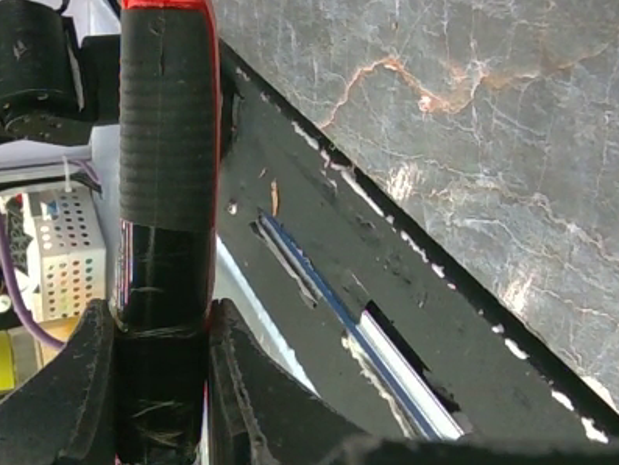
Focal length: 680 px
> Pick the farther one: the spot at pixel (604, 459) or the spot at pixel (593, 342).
the spot at pixel (593, 342)
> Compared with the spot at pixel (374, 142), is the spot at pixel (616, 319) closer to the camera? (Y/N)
Y
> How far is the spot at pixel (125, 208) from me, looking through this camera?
10.9 centimeters
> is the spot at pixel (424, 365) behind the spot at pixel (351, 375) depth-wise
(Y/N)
N
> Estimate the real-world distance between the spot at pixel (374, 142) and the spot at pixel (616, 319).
11.7 centimeters
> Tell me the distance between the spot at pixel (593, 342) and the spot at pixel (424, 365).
8.0 centimeters
